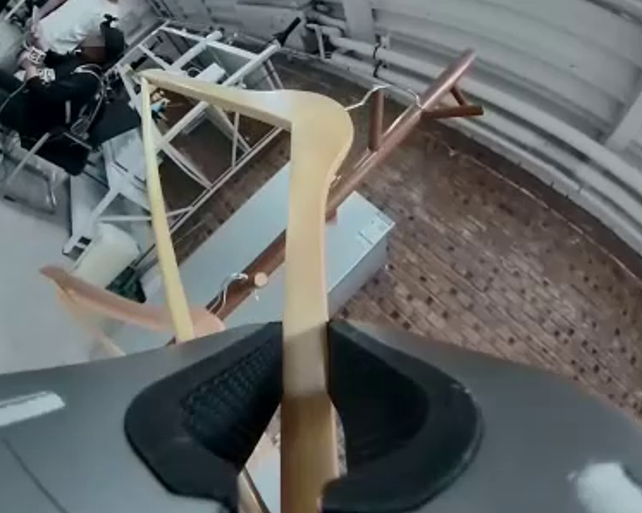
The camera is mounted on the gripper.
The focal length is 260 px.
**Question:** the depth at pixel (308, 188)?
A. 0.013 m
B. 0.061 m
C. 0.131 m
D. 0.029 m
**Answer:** C

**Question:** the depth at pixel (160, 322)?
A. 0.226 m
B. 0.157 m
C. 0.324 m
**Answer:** C

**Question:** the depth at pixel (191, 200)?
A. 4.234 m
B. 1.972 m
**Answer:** B

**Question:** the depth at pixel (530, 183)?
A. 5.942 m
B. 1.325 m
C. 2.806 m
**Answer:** B

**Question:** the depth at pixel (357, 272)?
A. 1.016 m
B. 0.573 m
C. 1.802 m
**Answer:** A

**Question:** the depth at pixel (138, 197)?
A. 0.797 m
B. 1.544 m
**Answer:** B

